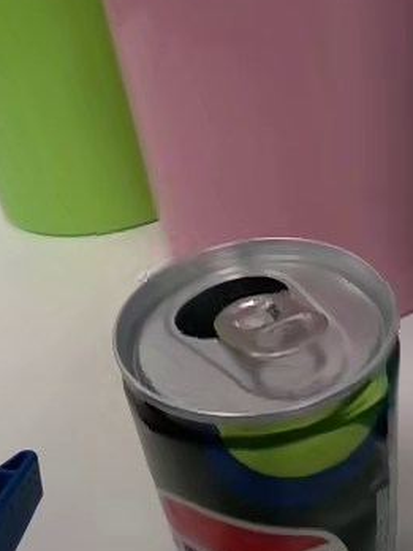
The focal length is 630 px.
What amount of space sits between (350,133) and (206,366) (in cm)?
13.2

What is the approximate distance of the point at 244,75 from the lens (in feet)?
0.672

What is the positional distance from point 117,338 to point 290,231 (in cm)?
13.1

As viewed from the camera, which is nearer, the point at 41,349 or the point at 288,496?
the point at 288,496

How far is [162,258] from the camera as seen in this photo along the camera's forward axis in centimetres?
34.2

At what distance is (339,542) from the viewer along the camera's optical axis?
115 millimetres

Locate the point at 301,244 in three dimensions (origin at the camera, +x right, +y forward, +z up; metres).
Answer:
(0.020, 0.132, 0.007)

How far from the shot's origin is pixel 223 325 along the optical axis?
0.116 meters

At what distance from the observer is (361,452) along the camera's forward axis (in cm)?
10.5

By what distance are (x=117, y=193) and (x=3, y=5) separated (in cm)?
10.9

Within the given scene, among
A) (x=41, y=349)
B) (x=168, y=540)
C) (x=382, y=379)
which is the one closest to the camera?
(x=382, y=379)

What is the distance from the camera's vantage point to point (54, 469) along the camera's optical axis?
0.750 feet

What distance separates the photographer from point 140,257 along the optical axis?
346mm

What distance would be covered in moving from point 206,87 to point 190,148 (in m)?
0.027

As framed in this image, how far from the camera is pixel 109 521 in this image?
8.11 inches

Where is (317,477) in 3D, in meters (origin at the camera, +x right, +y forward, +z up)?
(0.019, 0.103, -0.034)

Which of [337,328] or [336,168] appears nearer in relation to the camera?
[337,328]

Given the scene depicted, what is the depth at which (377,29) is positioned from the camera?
0.632ft

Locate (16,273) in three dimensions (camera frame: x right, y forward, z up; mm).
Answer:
(-104, 354, 1)

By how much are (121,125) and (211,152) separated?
12.3 centimetres

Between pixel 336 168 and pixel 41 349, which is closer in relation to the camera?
pixel 336 168

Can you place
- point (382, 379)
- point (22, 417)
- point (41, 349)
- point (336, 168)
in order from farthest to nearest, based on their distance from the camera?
point (41, 349)
point (22, 417)
point (336, 168)
point (382, 379)
